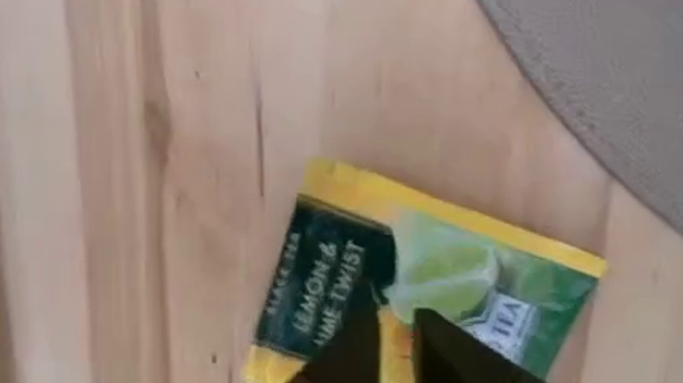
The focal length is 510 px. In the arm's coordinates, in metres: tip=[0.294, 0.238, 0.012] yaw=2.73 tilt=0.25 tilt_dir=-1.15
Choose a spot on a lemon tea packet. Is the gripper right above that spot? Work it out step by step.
Lemon tea packet: at (387, 248)
Going straight down, the gripper lands at: (407, 304)
Offset right in the picture ≈ -0.004 m
Offset up in the picture ≈ 0.015 m
Picture right, in the arm's axes = (cos(yaw), sin(yaw)) = (cos(2.73), sin(2.73)) = (-0.916, 0.400)
Picture up, in the arm's axes = (-sin(yaw), cos(yaw)) = (-0.400, -0.916)
Move = offset right · picture right + offset up · picture up = -0.004 · (-0.916, 0.400) + 0.015 · (-0.400, -0.916) = (-0.002, -0.015) m
Target = tip + move = (0.294, 0.238) + (-0.002, -0.015) = (0.292, 0.223) m
Distance to move = √((-0.002)² + (-0.015)²) = 0.015 m
Lined up (within 0.02 m)? 0.015 < 0.02, so yes
